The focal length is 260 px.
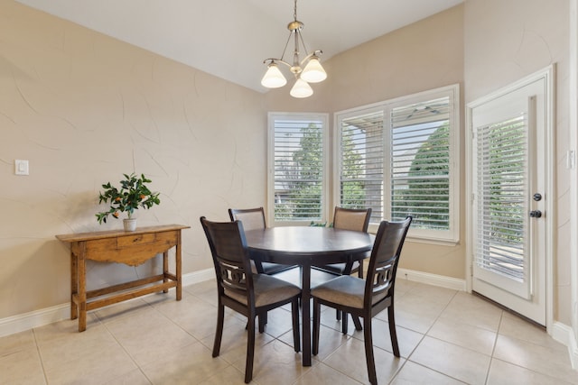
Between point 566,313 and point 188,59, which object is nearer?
point 566,313

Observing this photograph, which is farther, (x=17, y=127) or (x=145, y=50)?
(x=145, y=50)

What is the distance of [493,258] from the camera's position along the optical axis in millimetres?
2525

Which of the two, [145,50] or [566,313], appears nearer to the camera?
[566,313]

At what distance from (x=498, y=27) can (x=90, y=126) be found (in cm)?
394

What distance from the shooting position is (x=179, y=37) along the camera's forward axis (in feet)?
9.12

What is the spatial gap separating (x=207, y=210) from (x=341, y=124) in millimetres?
2262

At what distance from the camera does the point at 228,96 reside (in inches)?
139

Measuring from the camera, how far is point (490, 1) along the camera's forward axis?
2.58 meters

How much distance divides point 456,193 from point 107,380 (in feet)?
11.3

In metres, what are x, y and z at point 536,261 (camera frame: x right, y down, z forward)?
(2.01, 0.56, 2.14)

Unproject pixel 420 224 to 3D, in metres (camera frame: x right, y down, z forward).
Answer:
(1.60, 0.39, 3.19)

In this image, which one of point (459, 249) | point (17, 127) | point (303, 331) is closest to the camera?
point (303, 331)

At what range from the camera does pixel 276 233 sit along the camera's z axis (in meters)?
2.24

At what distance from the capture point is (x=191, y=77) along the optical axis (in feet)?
10.3

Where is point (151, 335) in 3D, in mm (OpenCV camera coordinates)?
(-1069, 1115, 2039)

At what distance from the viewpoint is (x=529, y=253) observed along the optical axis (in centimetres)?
218

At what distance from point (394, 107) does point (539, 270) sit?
2.24 m

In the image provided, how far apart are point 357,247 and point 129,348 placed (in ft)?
5.76

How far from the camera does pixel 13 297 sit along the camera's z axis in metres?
2.07

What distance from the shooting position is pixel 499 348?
1845 millimetres

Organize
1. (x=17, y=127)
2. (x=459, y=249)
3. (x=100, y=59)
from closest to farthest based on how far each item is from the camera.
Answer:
(x=17, y=127) < (x=100, y=59) < (x=459, y=249)

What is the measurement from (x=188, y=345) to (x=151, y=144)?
2.02 metres
